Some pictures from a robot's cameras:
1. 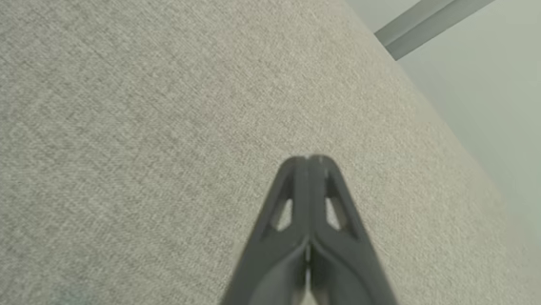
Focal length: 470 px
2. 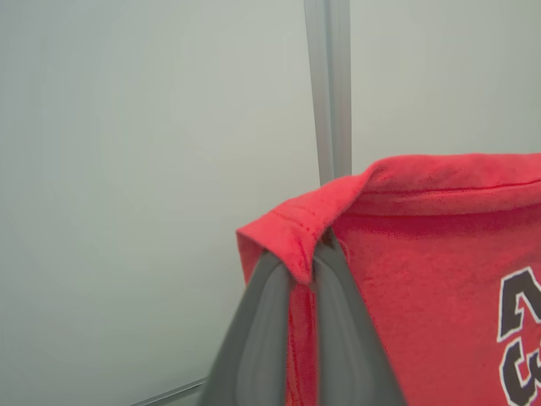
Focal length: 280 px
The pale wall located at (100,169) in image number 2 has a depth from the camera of 13 inches.
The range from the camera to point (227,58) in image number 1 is 9 inches.
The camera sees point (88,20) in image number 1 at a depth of 7 inches.
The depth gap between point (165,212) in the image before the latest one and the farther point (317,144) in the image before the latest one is 3 inches.
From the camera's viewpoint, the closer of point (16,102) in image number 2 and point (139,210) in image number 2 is point (16,102) in image number 2.
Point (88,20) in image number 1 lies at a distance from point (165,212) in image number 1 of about 3 inches.
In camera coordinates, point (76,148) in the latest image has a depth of 12 inches.
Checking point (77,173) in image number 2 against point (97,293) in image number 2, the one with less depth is point (77,173) in image number 2.
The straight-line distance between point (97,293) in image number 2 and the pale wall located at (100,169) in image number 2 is 8 inches.
